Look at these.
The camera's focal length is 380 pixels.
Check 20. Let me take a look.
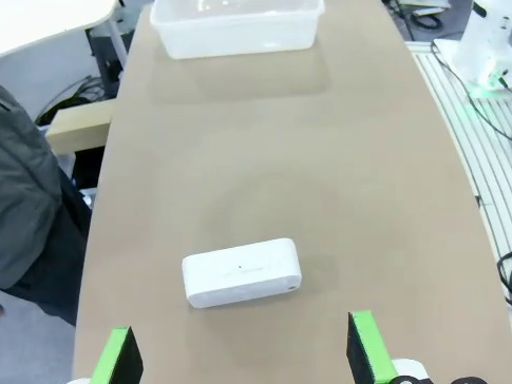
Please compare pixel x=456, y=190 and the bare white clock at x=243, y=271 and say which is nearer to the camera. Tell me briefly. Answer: That's the bare white clock at x=243, y=271.
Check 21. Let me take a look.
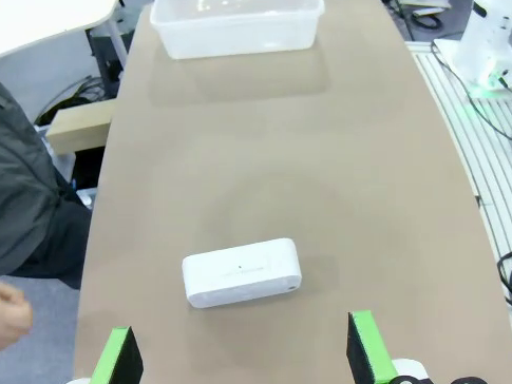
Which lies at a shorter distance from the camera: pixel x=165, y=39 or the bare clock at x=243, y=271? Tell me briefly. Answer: The bare clock at x=243, y=271 is nearer the lens.
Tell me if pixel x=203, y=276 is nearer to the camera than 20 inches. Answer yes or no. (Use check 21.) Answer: Yes.
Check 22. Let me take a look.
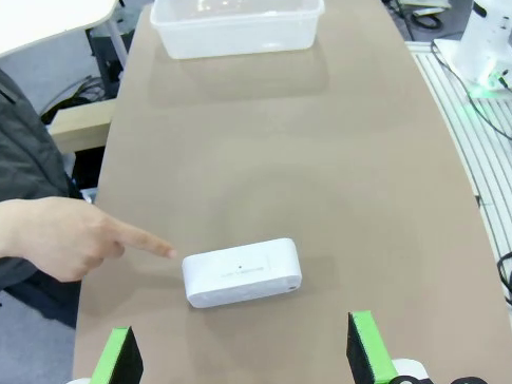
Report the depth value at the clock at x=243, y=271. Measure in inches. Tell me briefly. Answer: The clock at x=243, y=271 sits about 16.5 inches away.
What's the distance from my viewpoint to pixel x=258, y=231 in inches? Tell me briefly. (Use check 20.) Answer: That's 20.7 inches.
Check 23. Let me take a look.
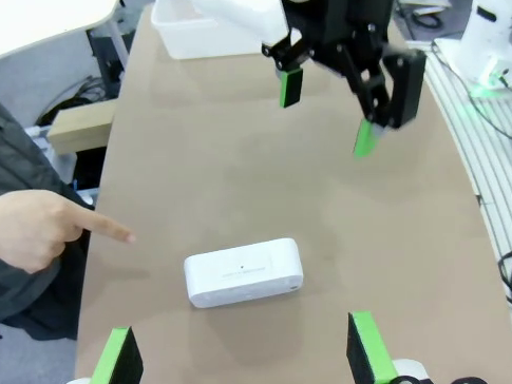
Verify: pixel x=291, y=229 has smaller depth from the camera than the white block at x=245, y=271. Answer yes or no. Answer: No.
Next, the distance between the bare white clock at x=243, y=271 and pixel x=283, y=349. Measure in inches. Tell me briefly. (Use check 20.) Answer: Straight line: 4.5 inches.
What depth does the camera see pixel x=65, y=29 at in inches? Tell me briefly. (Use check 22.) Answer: I'd estimate 34.7 inches.
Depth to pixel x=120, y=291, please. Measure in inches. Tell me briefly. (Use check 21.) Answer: About 19.0 inches.
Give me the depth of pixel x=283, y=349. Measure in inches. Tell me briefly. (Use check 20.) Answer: 17.2 inches or so.
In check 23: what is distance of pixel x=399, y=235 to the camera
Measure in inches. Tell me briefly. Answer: About 20.2 inches.
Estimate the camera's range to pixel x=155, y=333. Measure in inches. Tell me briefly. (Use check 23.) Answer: 17.9 inches, roughly.
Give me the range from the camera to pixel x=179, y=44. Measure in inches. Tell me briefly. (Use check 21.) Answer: I'd say 27.5 inches.
